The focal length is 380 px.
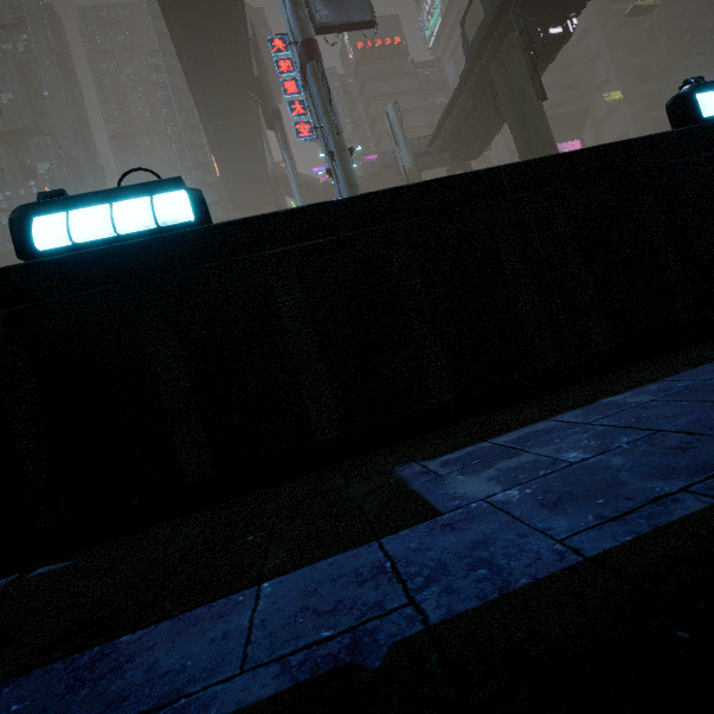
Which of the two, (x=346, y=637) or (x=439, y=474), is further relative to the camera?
(x=439, y=474)

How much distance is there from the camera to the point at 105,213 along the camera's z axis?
2759 millimetres

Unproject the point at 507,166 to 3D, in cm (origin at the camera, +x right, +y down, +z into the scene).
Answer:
(132, -167, 334)

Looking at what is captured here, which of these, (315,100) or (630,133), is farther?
(630,133)

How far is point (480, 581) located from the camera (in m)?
0.92

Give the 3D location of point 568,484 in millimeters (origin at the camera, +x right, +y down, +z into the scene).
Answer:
(739, 448, 1310)

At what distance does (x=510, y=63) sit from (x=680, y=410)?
80.1 feet

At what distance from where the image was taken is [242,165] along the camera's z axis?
151 ft

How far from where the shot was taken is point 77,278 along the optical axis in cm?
272

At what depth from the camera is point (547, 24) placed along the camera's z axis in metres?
20.6

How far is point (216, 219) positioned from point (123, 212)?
59441 mm

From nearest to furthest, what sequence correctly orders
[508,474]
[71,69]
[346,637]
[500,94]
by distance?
1. [346,637]
2. [508,474]
3. [500,94]
4. [71,69]

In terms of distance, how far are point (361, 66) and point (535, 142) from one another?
177 feet

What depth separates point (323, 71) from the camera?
54.6 feet

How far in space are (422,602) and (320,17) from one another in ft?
83.8

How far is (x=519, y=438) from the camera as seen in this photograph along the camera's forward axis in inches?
80.9

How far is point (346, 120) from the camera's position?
2360 inches

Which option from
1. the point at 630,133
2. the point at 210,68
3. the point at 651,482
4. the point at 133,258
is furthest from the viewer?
the point at 630,133

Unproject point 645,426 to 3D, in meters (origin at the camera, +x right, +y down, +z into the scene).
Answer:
(1.27, 0.31, 1.66)

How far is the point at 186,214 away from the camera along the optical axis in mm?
2823

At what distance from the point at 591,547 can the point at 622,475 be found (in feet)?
1.52

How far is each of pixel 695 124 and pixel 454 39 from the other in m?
90.5
